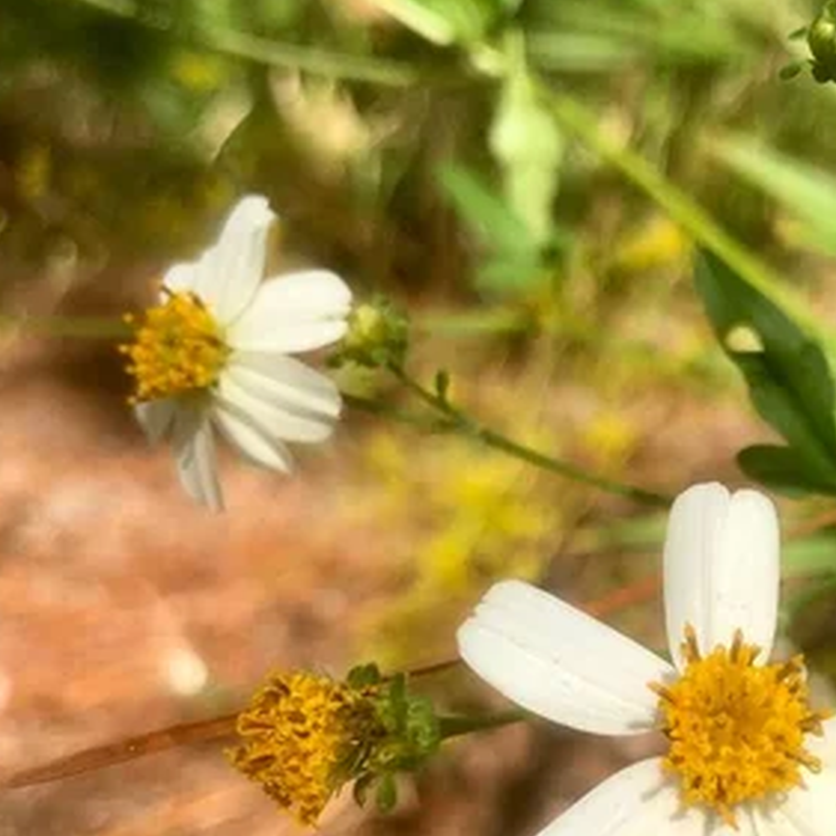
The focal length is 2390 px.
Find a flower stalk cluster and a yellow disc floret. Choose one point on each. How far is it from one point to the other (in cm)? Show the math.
Flower stalk cluster: pixel (334, 739), depth ≈ 14.4 cm
Yellow disc floret: pixel (736, 724), depth ≈ 14.3 cm
Difference across the image ≈ 2.4 cm
Depth difference = 14.4 − 14.3 = 0.1 cm
Total distance = √(difference across the image² + depth difference²) = √(2.4² + 0.1²) = 2.4 cm
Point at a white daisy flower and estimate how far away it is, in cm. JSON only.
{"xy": [715, 772], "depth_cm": 14.2}
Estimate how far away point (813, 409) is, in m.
0.151
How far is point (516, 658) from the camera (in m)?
0.140
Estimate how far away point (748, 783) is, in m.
0.142
